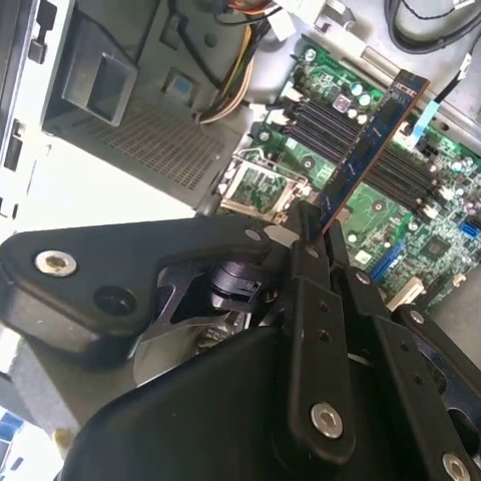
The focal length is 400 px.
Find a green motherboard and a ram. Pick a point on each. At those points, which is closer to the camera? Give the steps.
Green motherboard: at (452, 214), depth ≈ 36.1 cm
Ram: at (375, 149), depth ≈ 13.6 cm
Depths: 13.6 < 36.1
Answer: ram
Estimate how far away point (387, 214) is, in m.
0.363
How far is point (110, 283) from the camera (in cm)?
7.2
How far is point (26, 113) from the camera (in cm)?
17.7
